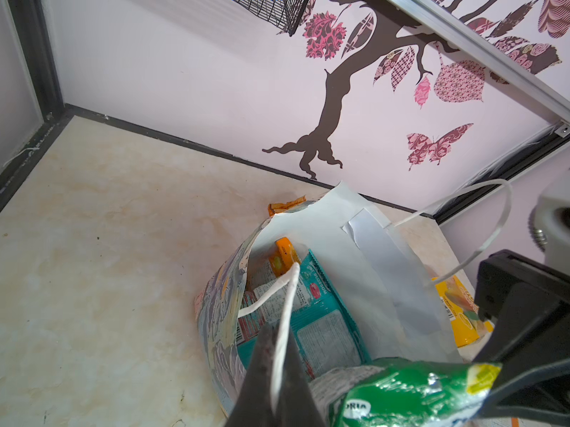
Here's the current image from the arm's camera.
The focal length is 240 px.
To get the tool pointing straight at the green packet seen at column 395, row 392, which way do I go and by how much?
5.5 centimetres to the right; 3.0 centimetres down
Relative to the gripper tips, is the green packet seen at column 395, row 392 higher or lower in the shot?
lower
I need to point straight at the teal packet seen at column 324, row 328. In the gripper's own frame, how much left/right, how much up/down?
6.2 centimetres to the right; 15.4 centimetres down
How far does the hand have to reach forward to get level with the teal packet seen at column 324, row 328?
12.2 centimetres
